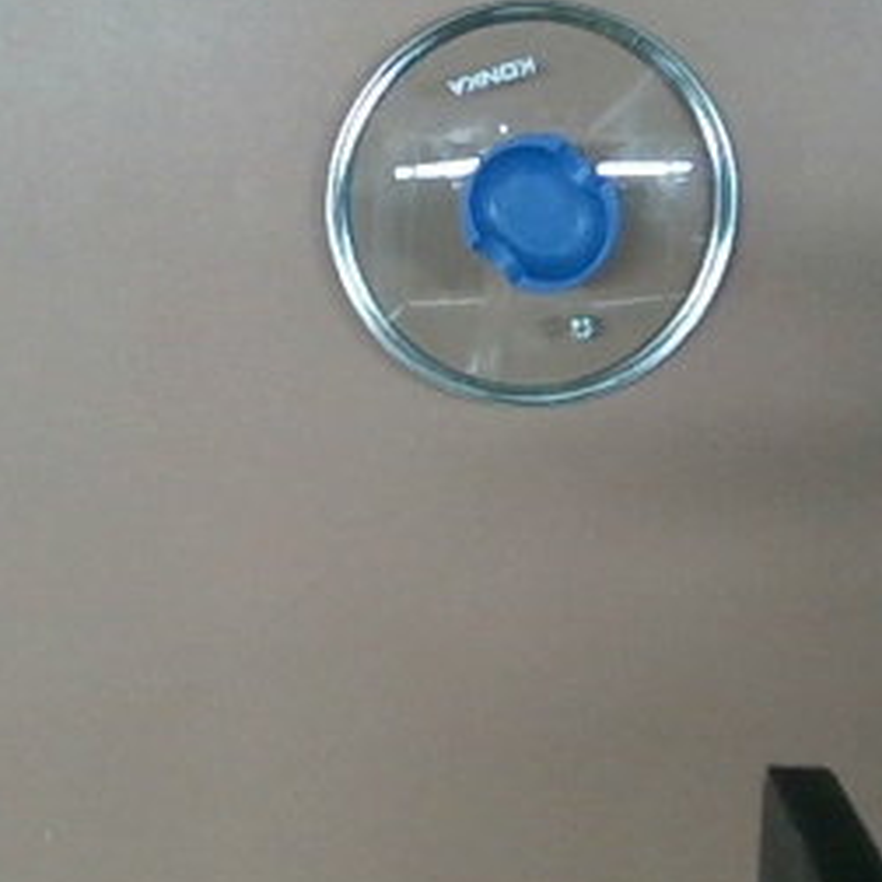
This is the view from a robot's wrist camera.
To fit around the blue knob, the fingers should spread 0.063 meters.
